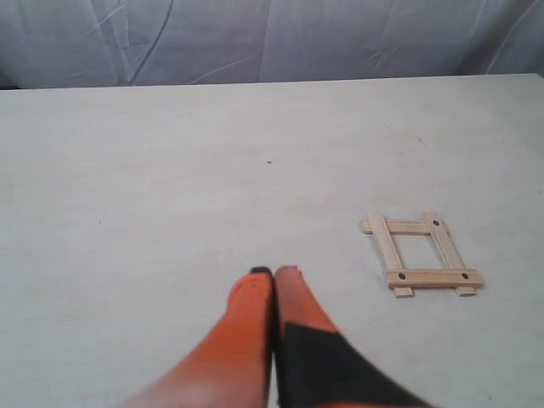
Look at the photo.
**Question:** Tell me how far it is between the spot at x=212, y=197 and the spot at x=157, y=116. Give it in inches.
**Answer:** About 6.9 in

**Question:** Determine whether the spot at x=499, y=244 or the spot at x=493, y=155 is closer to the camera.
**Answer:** The spot at x=499, y=244

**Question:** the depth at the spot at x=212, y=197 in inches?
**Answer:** About 19.7 in

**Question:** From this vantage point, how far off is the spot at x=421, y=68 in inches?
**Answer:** About 37.8 in

